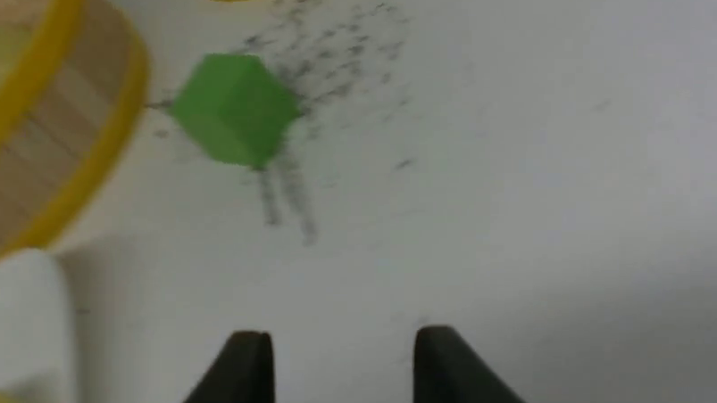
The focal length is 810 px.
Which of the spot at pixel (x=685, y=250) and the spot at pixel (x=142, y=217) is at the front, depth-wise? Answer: spot at pixel (x=685, y=250)
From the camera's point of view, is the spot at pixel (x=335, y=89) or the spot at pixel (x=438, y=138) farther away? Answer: spot at pixel (x=335, y=89)
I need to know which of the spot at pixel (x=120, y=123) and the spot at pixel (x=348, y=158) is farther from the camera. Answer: spot at pixel (x=120, y=123)
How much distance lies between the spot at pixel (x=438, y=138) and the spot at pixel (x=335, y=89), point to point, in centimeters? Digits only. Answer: 6.8
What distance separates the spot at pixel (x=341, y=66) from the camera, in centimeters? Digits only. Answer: 36.3
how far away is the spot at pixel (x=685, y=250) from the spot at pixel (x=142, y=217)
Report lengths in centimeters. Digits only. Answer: 23.1
